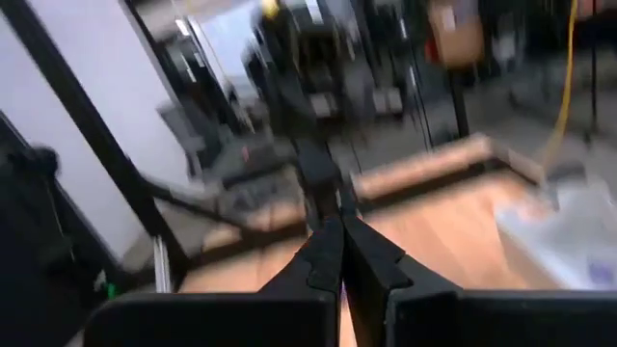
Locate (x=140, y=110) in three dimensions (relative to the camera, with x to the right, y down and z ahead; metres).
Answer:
(-1.796, -0.647, 3.188)

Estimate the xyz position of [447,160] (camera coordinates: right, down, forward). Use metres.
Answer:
(0.320, -0.031, 0.748)

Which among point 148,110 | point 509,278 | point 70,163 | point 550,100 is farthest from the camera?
point 148,110

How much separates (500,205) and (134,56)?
3658mm

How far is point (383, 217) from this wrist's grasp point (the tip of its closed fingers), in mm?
570

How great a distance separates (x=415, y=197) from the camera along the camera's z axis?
2.190ft

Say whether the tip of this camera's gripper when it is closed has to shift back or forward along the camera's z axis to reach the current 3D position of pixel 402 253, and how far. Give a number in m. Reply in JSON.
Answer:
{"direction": "back", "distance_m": 0.034}

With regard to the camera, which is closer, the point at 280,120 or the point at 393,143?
the point at 280,120

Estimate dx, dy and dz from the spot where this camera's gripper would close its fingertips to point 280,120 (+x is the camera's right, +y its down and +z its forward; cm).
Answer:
(-4.5, -7.2, 20.4)

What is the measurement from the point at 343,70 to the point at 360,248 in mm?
274

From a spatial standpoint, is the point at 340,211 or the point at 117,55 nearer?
the point at 340,211

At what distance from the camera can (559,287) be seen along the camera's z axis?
31.4cm

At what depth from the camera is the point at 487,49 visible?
2057mm

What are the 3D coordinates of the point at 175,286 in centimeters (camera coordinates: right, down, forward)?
(-31.2, 25.5, 69.7)

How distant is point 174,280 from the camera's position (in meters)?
0.713

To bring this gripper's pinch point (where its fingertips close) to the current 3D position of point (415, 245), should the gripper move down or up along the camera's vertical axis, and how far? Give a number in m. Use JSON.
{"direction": "down", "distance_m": 0.108}

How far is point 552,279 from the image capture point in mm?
320

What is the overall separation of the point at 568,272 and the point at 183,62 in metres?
3.696

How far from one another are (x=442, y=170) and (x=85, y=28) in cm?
352.8

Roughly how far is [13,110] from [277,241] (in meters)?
2.529

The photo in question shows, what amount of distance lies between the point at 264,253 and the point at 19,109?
254.5cm

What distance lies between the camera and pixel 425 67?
3.305 meters

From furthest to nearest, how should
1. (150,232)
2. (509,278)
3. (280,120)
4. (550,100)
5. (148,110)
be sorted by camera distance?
(148,110), (550,100), (150,232), (509,278), (280,120)

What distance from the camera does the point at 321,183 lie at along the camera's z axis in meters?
0.626

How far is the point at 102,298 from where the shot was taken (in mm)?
751

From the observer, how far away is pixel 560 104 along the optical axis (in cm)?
271.4

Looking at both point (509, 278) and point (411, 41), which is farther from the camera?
point (411, 41)
